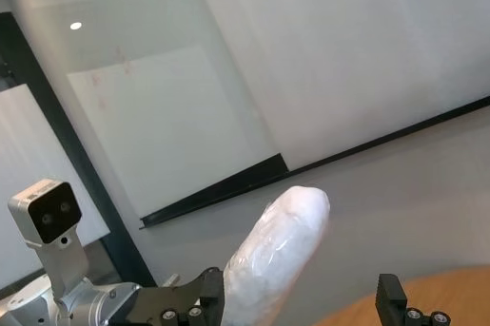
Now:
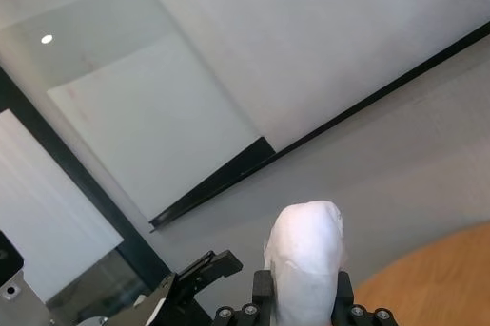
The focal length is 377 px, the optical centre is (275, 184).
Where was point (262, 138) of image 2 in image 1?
[279, 154]
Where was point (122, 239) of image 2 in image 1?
[108, 231]
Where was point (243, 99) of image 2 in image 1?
[268, 116]
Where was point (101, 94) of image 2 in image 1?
[125, 87]
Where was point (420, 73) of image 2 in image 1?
[439, 122]
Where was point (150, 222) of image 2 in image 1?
[141, 219]
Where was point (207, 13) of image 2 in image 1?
[254, 34]
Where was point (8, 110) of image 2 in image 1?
[25, 85]
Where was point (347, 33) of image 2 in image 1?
[380, 76]
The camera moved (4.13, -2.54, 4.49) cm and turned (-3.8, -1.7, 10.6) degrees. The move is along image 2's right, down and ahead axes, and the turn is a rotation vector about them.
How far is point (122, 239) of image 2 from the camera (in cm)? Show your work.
Same point in image 1: (108, 231)
Lens distortion: small
With the camera's turn undone = (108, 231) rotated by (3.8, 1.7, -10.6) degrees = (131, 234)
Shift in x = 131 - 122 = 9 px, too small to triangulate
Depth by eye ~ 225.2 cm
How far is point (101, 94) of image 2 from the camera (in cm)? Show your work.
Same point in image 1: (125, 87)
Lens distortion: small
With the camera's turn undone = (125, 87) rotated by (3.8, 1.7, -10.6) degrees = (118, 90)
Shift in x = 118 - 101 = 17 px
Pixels from centre = 118 - 275 = -157 px
Depth = (focal length * move right - pixels from centre * move ahead) / shift = (377 * 4.13 - (-157) * 4.49) / 17 = (1557.01 - (-704.93)) / 17 = 2261.94 / 17 = 133.1 cm
